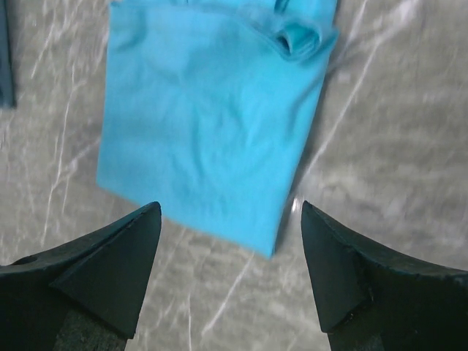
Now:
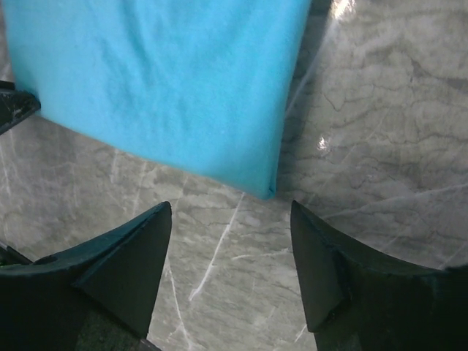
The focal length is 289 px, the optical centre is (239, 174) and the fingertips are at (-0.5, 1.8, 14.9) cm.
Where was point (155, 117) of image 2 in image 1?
[203, 204]
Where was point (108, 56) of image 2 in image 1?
[176, 166]
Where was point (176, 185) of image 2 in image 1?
[206, 246]
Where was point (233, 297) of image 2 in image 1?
[238, 330]
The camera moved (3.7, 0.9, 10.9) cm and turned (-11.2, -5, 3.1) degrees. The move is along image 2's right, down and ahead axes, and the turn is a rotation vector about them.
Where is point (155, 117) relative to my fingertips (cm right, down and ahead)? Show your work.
Match in image 1: (203, 204)
Lens distortion: small
With the camera's turn undone = (203, 204) rotated by (11.2, 5, -3.1) degrees = (229, 149)
Shift in x = 229 - 155 = 74 px
Pixels from centre = 229 - 239 = -10 px
Depth = (focal length × move right - pixels from centre × move ahead) / shift = (289 × 3.7 - (-10) × 10.9) / 74 = (1069.3 - (-109)) / 74 = 1178.3 / 74 = 15.9 cm
Right of the camera = (x - centre x) × depth / focal length = (155 - 239) × 15.9 / 289 = -4.6 cm
Down from the camera = (y - centre y) × depth / focal length = (117 - 174) × 15.9 / 289 = -3.1 cm
From the fingertips = (right, down, depth) - fingertips = (-4.6, -3.1, 15.9) - (-0.5, 1.8, 14.9) = (-4.1, -4.9, 1.0) cm
Would closing now pinch that exact spot? no
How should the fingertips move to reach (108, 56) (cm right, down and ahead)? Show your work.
Match in image 1: (176, 166)
Lens distortion: small
With the camera's turn undone = (176, 166) rotated by (11.2, 5, -3.1) degrees = (199, 112)
Shift in x = 199 - 108 = 91 px
Pixels from centre = 199 - 239 = -40 px
Depth = (focal length × move right - pixels from centre × move ahead) / shift = (289 × 3.7 - (-40) × 10.9) / 91 = (1069.3 - (-436)) / 91 = 1505.3 / 91 = 16.5 cm
Right of the camera = (x - centre x) × depth / focal length = (108 - 239) × 16.5 / 289 = -7.5 cm
Down from the camera = (y - centre y) × depth / focal length = (56 - 174) × 16.5 / 289 = -6.7 cm
From the fingertips = (right, down, depth) - fingertips = (-7.5, -6.7, 16.5) - (-0.5, 1.8, 14.9) = (-7.0, -8.5, 1.6) cm
Would closing now pinch that exact spot? no
